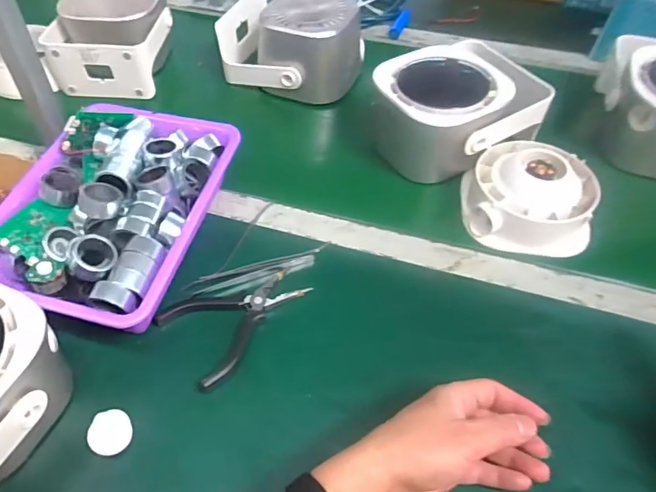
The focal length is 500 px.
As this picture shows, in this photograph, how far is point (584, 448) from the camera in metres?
0.42

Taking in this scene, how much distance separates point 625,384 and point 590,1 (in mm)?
684

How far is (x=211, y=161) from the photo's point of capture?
0.55 meters

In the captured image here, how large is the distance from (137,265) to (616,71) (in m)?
0.64

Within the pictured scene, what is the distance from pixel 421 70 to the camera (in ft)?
2.10

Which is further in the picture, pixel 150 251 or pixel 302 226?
pixel 302 226

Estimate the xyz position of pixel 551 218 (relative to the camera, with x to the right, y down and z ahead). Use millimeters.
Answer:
(238, -29, 559)

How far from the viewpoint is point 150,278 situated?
44.6 cm

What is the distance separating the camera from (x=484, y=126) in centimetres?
60.1

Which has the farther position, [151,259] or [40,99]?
[40,99]

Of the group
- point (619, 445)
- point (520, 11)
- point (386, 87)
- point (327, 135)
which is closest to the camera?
point (619, 445)

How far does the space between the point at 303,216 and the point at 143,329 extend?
224mm

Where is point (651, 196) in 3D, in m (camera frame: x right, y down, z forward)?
(0.421, -0.064, 0.692)

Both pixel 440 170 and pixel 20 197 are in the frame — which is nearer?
pixel 20 197

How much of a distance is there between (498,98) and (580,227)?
6.70 inches

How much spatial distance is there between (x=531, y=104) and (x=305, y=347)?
15.55 inches

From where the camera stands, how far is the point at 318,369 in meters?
0.47

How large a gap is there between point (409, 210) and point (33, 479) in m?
0.54

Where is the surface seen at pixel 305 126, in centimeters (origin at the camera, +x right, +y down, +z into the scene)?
(-3.7, -18.9, 80.2)

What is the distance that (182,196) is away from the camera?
0.54 metres

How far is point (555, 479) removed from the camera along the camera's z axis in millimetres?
405

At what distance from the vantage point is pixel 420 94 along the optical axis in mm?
628

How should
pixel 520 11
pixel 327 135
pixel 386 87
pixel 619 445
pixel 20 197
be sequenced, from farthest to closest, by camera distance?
pixel 520 11 → pixel 327 135 → pixel 386 87 → pixel 20 197 → pixel 619 445
